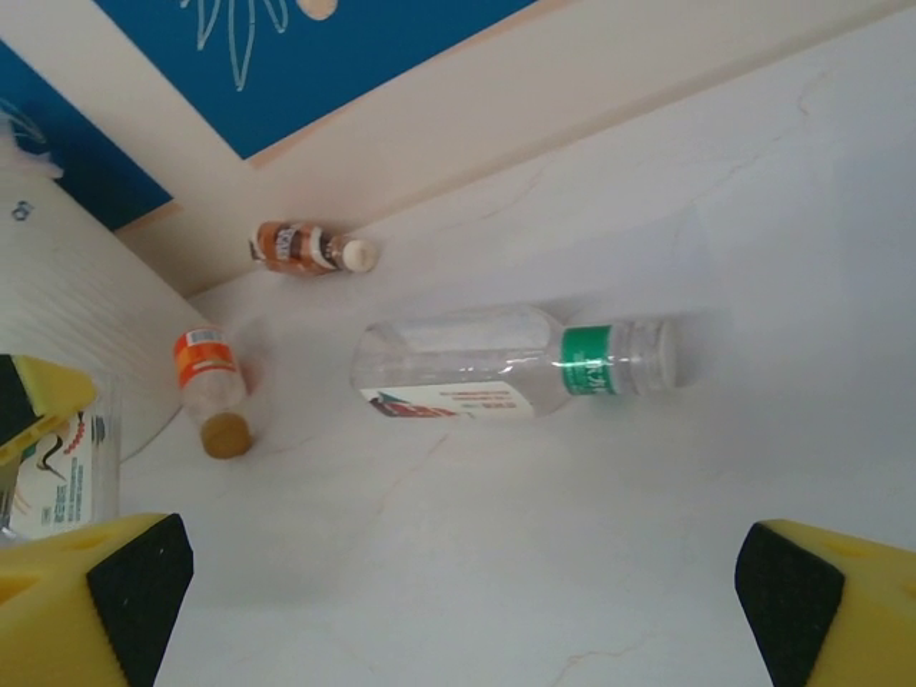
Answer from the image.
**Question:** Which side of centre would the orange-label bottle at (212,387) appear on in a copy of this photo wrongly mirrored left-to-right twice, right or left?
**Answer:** left

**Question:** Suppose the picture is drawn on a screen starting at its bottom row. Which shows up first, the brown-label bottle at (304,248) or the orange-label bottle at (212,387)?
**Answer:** the orange-label bottle

